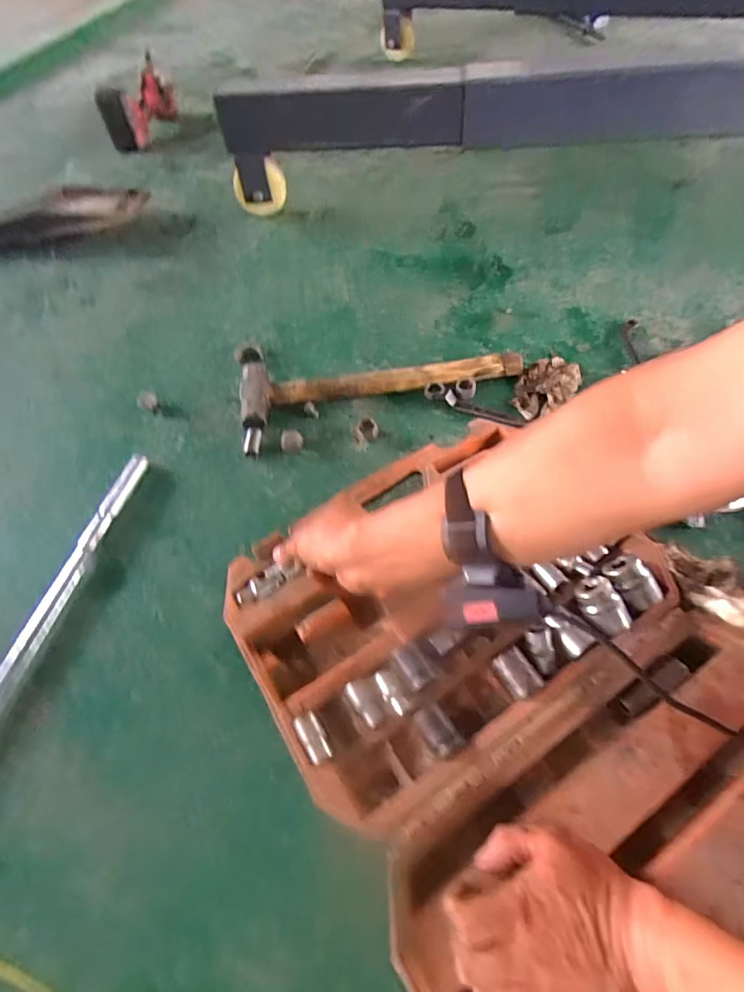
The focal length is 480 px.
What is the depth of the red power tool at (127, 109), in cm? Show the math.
Edge pixels: (108, 133), (171, 84)
Physical size parallel to the image plane ≈ 19.8 cm
Apparent size = √((171 − 108)² + (133 − 84)²) = 80 px
Distance = focal length × physical size ÷ apparent size = 480 × 19.8 ÷ 80 = 118.8 cm
